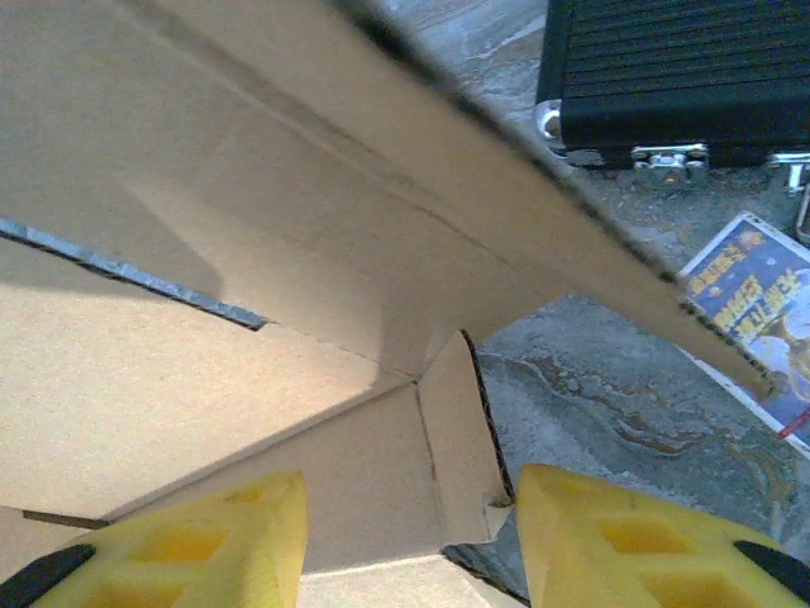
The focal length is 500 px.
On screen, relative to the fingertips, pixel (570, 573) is lower.
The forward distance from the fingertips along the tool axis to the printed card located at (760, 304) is 11 centimetres.
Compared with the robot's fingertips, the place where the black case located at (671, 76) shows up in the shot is higher.
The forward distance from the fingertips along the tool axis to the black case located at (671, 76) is 12 centimetres.
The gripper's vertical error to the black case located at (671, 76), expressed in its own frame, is 7 centimetres up.
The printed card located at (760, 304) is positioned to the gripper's right.
